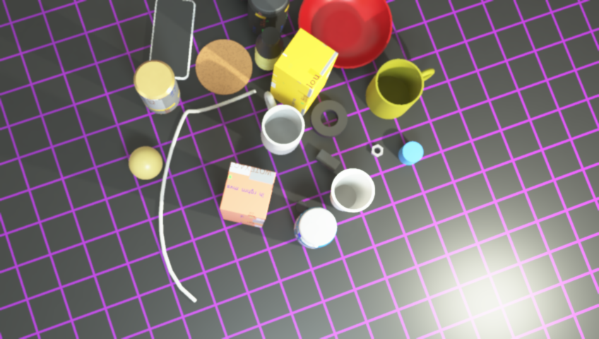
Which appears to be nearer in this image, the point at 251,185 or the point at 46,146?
the point at 251,185

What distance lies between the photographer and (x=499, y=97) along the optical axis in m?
1.40

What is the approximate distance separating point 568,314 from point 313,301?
1.498 feet

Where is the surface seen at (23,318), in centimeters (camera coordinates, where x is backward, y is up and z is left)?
(-128.2, -25.2, 46.7)

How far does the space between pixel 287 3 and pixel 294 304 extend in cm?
51.6

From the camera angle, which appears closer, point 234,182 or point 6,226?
point 234,182

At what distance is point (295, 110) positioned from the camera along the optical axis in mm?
1272

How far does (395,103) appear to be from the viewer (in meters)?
1.38

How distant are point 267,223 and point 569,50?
0.65 m

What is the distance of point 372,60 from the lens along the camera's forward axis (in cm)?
134.5

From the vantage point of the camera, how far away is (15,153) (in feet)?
4.32

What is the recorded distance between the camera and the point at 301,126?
1.29m

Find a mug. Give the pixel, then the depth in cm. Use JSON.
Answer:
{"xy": [281, 127], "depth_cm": 135.5}

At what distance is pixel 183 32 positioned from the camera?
4.463 ft

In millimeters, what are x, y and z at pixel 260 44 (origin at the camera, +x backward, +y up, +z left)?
(-1259, 207, 65)

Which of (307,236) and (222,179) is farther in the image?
(222,179)

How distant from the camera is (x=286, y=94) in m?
1.29

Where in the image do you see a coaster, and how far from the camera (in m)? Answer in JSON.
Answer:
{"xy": [224, 67], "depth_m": 1.362}

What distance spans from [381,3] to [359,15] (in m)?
0.05
